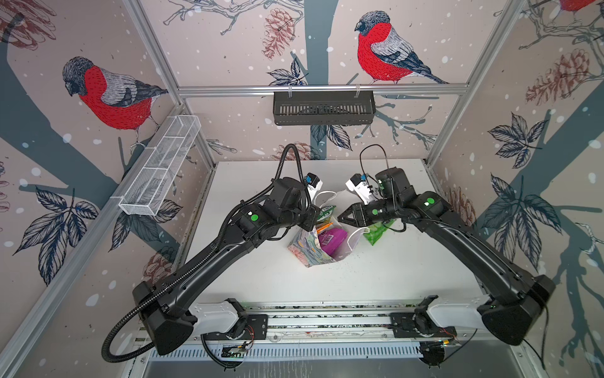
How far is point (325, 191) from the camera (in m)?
0.64
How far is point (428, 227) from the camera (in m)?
0.49
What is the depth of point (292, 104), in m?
0.96
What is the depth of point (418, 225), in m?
0.50
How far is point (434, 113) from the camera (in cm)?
105.8
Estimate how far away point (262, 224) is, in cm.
47.1
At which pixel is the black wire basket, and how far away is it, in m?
(303, 110), 1.067 m
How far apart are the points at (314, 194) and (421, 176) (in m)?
0.81
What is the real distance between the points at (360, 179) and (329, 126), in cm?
54.6
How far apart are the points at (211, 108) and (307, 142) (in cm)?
47.3
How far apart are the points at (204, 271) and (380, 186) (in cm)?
43.1
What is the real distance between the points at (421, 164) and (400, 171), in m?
0.79
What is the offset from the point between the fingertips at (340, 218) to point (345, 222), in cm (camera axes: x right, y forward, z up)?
1.0, -3.7, -0.5
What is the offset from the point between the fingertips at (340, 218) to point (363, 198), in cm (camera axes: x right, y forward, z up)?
5.4, -6.7, 6.7
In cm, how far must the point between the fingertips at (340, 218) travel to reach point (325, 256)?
12.0
